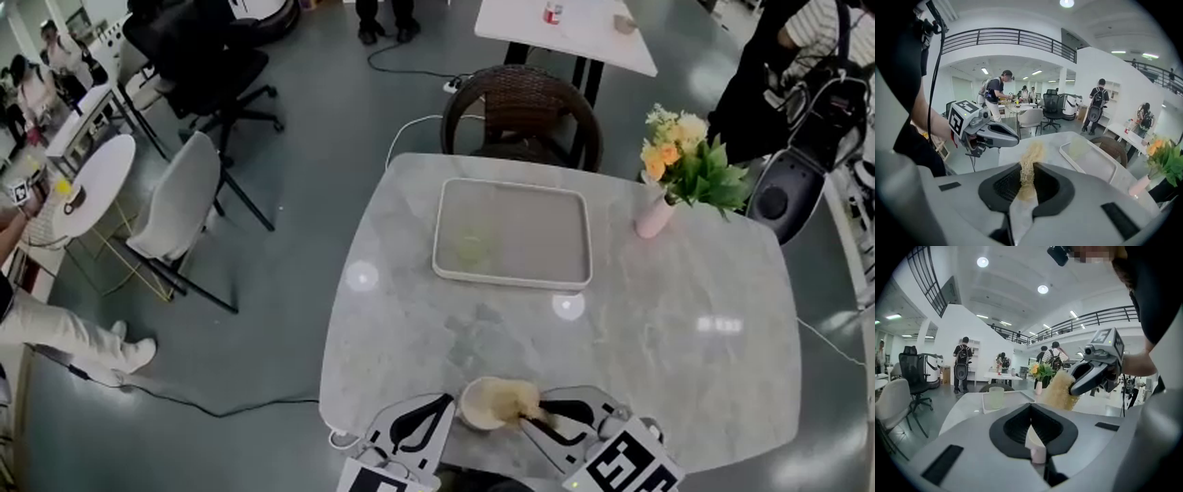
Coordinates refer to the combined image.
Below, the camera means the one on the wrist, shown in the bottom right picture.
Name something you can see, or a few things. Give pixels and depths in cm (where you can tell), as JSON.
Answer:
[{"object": "vase", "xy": [1039, 387], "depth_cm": 65.9}, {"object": "cup", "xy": [1037, 447]}, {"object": "pale green tumbler", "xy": [996, 397], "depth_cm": 34.2}]

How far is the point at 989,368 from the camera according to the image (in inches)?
121.02

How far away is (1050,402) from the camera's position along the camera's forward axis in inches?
5.47

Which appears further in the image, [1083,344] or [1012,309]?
[1012,309]

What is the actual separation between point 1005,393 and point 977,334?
3400 millimetres

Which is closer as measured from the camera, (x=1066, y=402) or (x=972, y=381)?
(x=1066, y=402)

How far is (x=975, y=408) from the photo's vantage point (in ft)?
1.000

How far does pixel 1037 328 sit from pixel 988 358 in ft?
14.477

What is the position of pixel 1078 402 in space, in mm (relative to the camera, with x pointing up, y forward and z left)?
(-290, 516, -413)

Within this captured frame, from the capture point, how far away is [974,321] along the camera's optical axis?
8.077 feet

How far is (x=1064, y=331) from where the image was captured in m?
3.446

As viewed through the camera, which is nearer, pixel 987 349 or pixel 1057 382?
pixel 1057 382

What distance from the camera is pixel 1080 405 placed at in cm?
45.6

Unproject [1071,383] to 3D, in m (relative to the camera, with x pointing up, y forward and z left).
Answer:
(-0.031, 0.136, -0.085)

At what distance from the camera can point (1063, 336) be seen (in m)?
3.116

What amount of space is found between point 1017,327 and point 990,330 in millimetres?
3287

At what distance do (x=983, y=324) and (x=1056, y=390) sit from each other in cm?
400.5

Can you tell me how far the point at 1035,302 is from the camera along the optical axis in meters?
3.608
